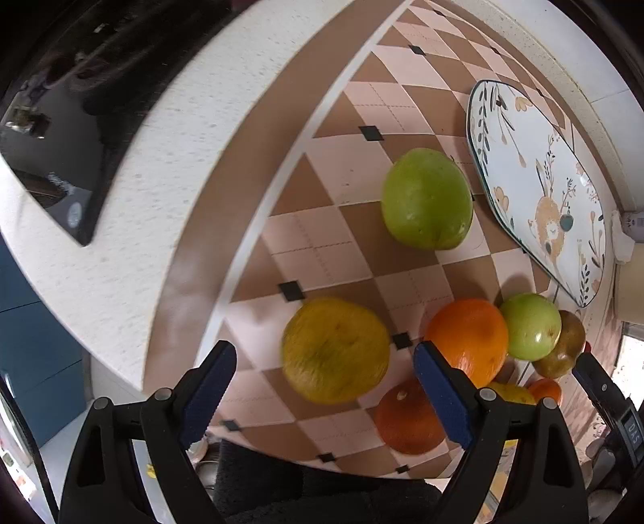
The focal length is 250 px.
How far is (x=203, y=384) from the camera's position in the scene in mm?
73

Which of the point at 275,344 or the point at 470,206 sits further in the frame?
the point at 275,344

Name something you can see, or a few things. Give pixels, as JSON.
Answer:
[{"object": "yellow-green citrus", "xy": [336, 350]}]

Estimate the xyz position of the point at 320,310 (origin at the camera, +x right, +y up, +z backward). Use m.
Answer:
(-0.002, -0.019, -0.124)

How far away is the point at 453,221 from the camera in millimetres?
99

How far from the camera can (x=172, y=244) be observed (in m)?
0.129

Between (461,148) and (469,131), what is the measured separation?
0.92 inches

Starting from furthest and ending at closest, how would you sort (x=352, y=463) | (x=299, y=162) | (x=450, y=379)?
(x=352, y=463), (x=299, y=162), (x=450, y=379)

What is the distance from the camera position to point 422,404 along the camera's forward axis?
0.122 meters

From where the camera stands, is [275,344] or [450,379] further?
[275,344]

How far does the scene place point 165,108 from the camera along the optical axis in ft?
0.386

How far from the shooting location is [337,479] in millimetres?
161

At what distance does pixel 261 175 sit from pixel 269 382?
12.6 centimetres

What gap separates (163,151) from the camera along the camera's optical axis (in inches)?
4.81

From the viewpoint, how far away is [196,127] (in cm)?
12.3

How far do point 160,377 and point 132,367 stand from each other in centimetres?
2.7

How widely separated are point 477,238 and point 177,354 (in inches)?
8.60

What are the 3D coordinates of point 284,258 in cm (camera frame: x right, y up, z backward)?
(-2.2, 0.8, -13.7)
